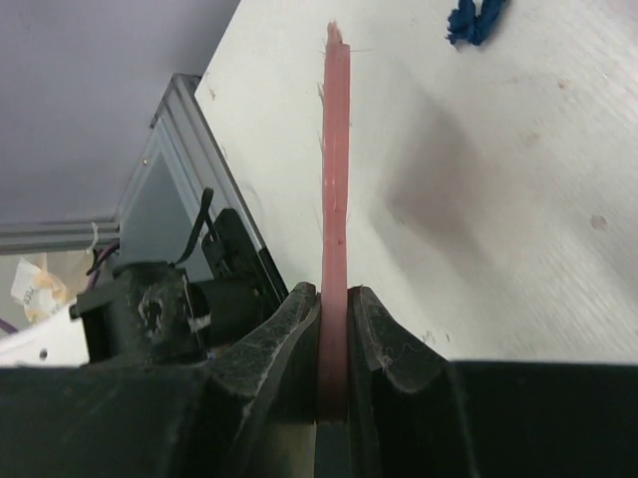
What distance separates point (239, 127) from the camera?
44.4 centimeters
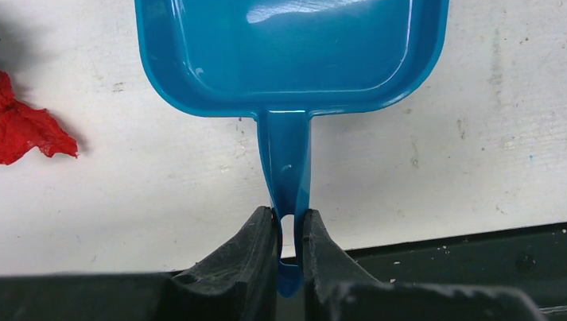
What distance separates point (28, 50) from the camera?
23.8 centimeters
